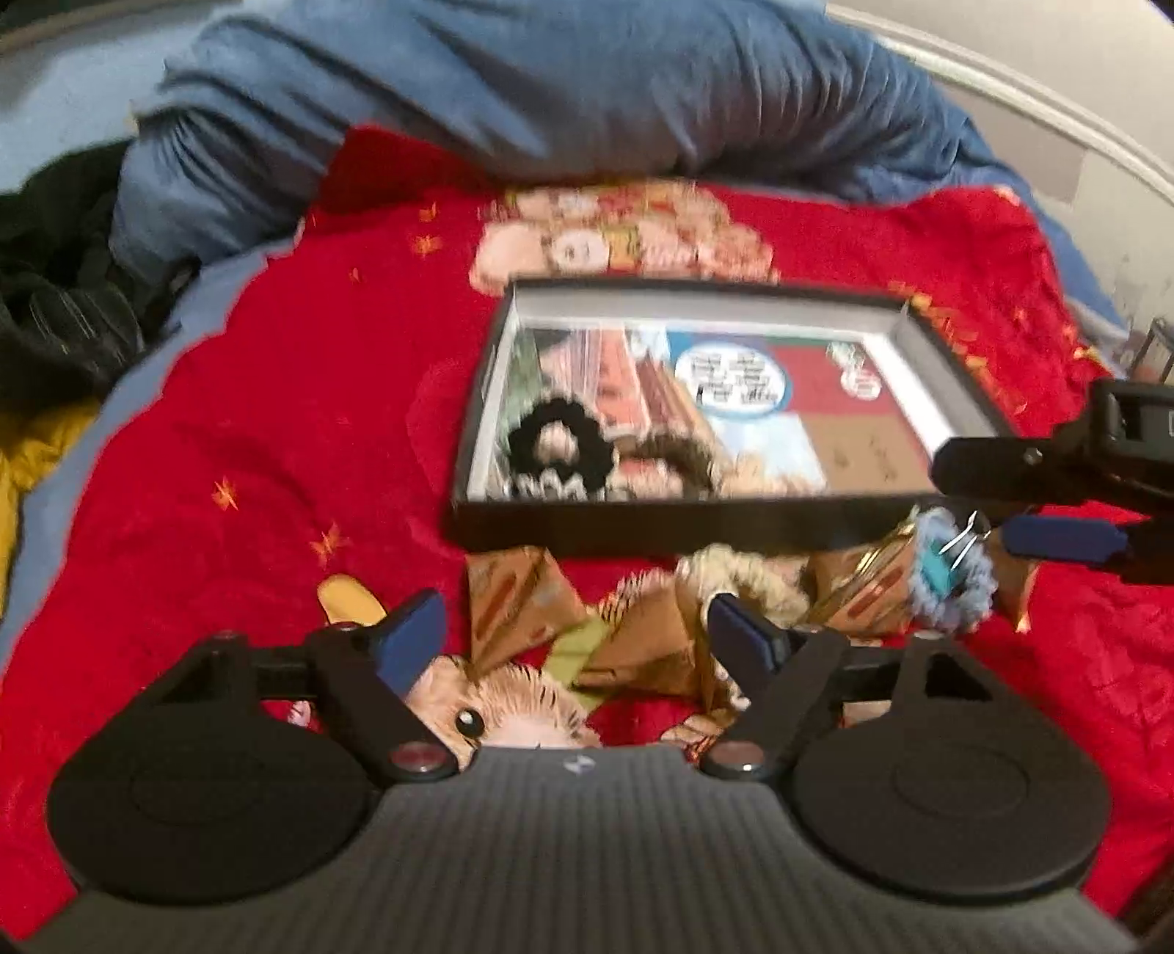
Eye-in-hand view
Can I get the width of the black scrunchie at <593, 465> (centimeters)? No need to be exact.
roughly 5 cm
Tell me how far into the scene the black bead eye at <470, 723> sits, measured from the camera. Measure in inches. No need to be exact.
About 8 in from the camera.
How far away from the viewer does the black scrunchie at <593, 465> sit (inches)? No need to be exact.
Roughly 10 in from the viewpoint.
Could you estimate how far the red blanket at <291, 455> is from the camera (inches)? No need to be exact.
It's 11 in away.
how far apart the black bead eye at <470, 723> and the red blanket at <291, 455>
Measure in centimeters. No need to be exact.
About 18 cm apart.
